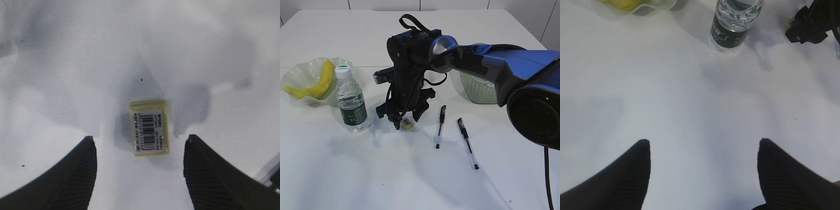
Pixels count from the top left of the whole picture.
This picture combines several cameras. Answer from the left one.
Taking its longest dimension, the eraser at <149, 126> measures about 3.3 centimetres.
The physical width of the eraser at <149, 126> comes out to 2.1 centimetres.
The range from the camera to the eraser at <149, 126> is 12.6 centimetres.
